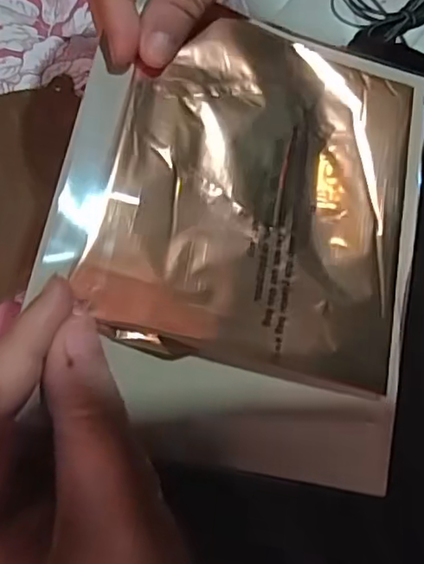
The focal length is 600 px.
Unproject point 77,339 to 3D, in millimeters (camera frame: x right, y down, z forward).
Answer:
(-44, 18, 203)

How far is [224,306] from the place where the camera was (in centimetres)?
23.9

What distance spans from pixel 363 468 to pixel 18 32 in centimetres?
30.4

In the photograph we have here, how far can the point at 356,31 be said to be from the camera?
70.1 centimetres

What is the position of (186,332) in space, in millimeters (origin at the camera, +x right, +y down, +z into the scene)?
(-10, 18, 233)

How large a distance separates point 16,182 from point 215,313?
16.7 centimetres

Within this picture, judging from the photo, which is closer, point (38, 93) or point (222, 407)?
point (222, 407)

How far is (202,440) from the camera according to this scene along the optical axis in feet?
0.795

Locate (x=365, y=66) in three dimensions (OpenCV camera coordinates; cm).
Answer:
(7.7, -10.8, 28.7)

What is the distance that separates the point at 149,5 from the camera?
0.231 meters

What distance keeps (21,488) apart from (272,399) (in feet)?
0.355

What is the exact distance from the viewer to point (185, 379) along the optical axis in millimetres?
241

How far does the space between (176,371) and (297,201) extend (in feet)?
0.284

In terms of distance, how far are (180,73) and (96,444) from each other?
149 mm

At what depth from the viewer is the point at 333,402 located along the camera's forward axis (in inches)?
10.50

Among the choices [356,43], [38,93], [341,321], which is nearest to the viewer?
[341,321]

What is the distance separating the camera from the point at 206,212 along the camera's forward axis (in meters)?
0.241

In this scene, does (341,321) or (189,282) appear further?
(341,321)

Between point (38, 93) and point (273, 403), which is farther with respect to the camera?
point (38, 93)

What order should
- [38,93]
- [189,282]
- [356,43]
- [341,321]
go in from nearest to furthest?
[189,282] < [341,321] < [38,93] < [356,43]

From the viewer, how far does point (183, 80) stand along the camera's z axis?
24.8cm

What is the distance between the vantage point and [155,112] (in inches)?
9.47

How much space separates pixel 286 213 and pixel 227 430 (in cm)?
8.9
